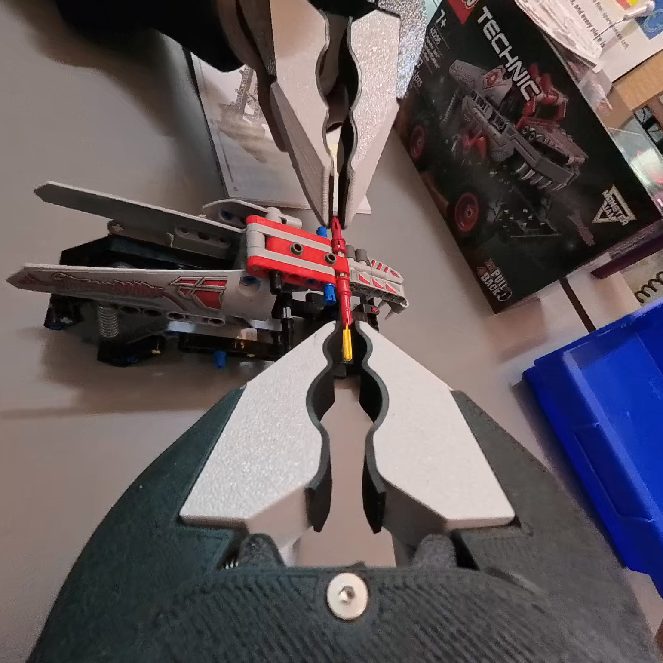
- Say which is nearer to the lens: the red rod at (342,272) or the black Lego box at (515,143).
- The red rod.
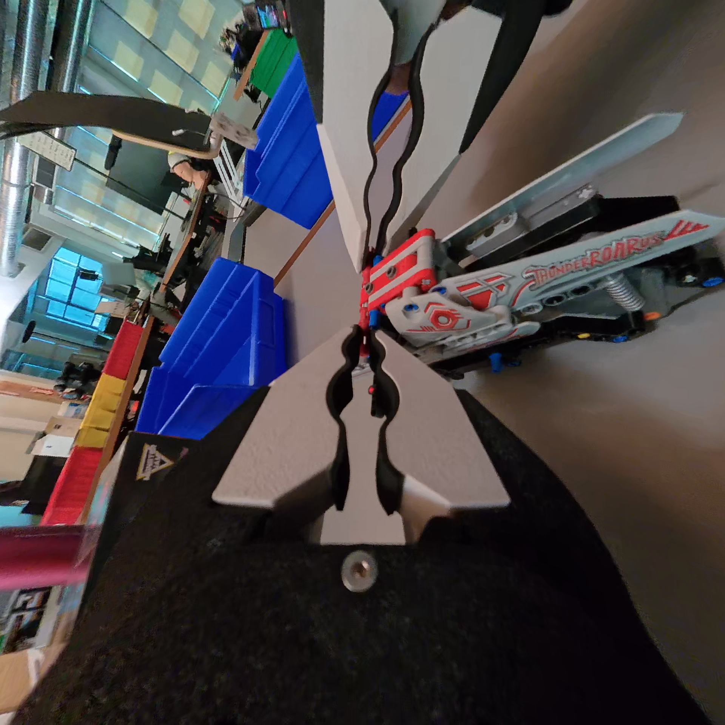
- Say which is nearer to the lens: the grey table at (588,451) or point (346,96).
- Point (346,96).
